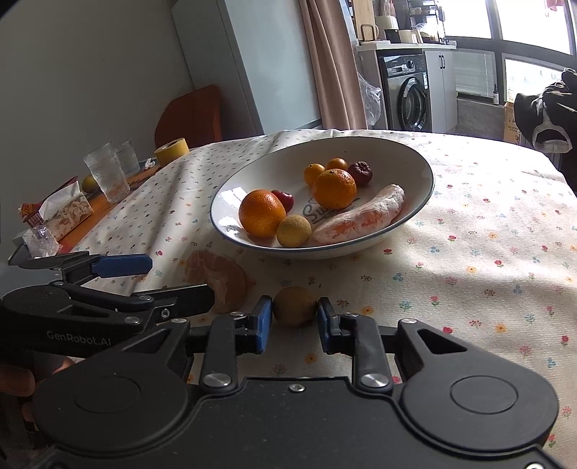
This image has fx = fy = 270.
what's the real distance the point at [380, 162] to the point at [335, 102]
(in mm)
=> Roughly 1018 millimetres in a straight line.
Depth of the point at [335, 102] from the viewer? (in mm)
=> Maybe 1127 millimetres.
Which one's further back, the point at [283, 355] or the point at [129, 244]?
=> The point at [129, 244] is deeper.
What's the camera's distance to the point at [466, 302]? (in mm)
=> 144 millimetres, roughly.
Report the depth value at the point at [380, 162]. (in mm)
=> About 272 millimetres from the camera.
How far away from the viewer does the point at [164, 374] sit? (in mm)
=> About 54 millimetres from the camera.
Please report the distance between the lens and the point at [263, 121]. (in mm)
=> About 999 millimetres.
